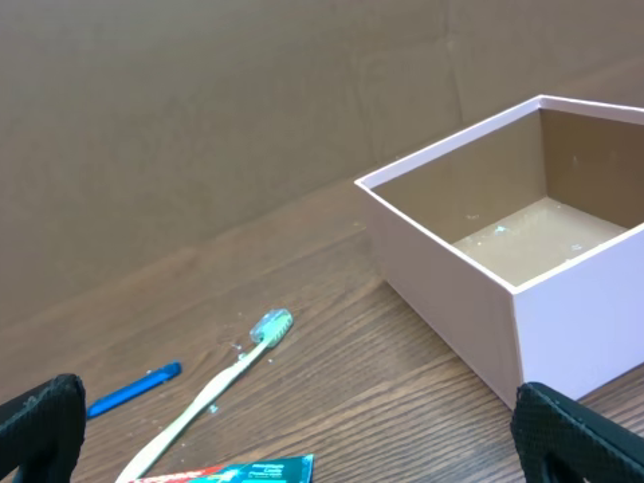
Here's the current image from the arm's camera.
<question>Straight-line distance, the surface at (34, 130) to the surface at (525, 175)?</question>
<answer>0.536 m.</answer>
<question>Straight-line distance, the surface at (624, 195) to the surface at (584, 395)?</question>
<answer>0.171 m.</answer>
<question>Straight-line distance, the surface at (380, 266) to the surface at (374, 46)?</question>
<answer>0.329 m.</answer>
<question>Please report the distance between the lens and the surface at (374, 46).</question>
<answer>0.571 m.</answer>
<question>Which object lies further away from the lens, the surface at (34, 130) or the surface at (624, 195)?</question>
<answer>The surface at (34, 130).</answer>
